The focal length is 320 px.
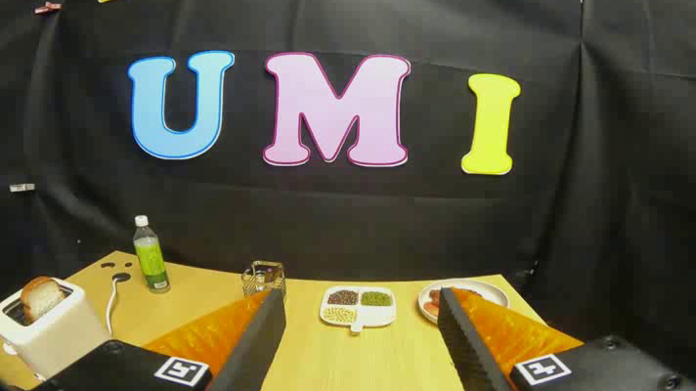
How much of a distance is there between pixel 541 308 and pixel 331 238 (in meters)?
0.743

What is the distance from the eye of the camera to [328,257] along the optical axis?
0.845 m

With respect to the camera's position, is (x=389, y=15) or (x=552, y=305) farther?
(x=552, y=305)

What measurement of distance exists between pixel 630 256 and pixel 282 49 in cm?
111.4

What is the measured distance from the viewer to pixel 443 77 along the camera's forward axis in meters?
0.728

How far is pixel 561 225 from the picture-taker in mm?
825

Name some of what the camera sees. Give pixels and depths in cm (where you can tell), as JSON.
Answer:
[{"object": "cream toaster", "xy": [47, 337]}, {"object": "pale wood-grain table", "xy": [340, 386], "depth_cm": 42.2}]

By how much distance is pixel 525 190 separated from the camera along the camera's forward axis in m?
0.812

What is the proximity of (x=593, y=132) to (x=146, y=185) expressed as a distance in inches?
51.65

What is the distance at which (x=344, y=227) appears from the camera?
0.824 metres

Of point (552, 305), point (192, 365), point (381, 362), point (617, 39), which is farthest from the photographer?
point (552, 305)

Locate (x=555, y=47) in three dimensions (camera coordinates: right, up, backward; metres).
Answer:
(0.611, 0.487, -0.701)

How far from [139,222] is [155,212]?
0.220m

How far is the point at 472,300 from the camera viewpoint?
128 millimetres

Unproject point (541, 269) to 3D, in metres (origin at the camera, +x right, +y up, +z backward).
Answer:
(0.618, -0.294, -0.886)

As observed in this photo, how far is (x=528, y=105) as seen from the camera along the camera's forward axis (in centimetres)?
74.8

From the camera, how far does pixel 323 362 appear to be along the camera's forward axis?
1.601 feet

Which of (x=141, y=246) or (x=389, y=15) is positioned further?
(x=389, y=15)
